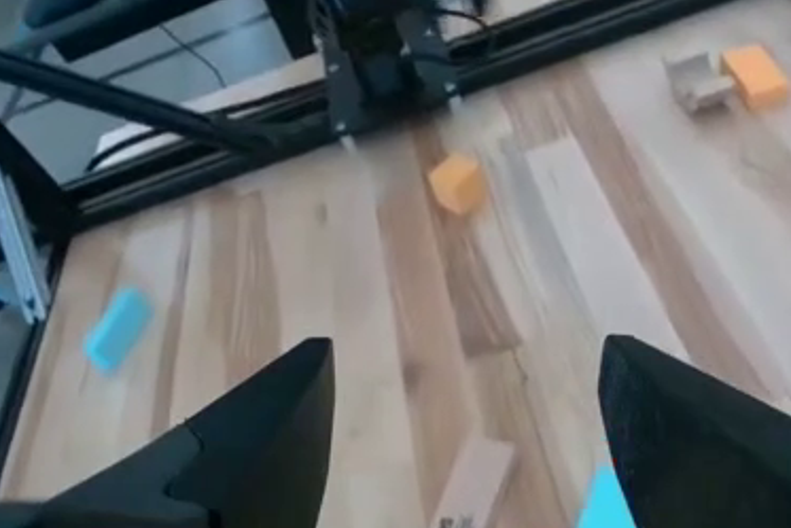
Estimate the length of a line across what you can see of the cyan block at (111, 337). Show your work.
Physical size ~ 6.8 cm
Opposite edges: (93, 364), (142, 295)
Size in pixels = sqrt((142 - 93)**2 + (364 - 295)**2) = 85 px
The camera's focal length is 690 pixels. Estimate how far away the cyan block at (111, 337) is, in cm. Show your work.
Depth = focal length * physical size / size in pixels = 690 * 6.8 / 85 = 55.2 cm
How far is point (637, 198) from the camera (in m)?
0.507
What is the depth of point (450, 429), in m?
0.429
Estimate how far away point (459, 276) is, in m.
0.511
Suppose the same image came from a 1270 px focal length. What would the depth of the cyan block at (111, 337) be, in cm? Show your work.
Depth = focal length * physical size / size in pixels = 1270 * 6.8 / 85 = 101.6 cm
